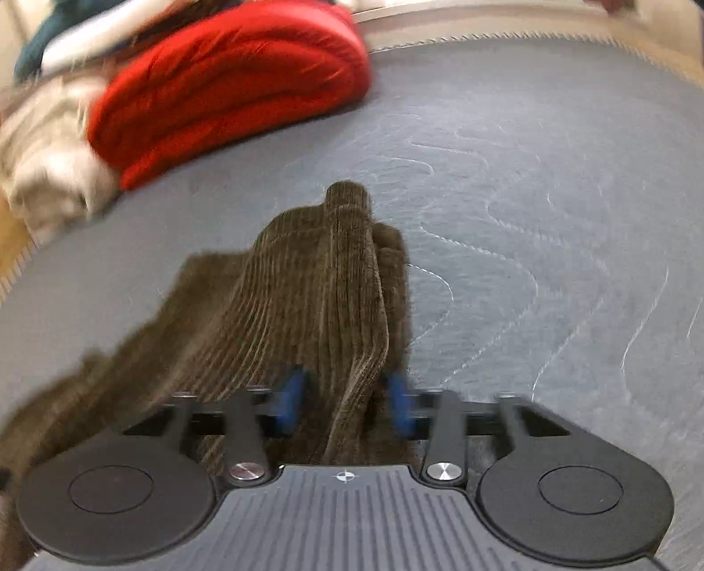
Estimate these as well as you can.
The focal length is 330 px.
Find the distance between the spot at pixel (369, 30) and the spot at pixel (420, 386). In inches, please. Approx. 41.5 in.
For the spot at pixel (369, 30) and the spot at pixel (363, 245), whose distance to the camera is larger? The spot at pixel (369, 30).
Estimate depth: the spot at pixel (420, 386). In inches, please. Approx. 6.8 in.
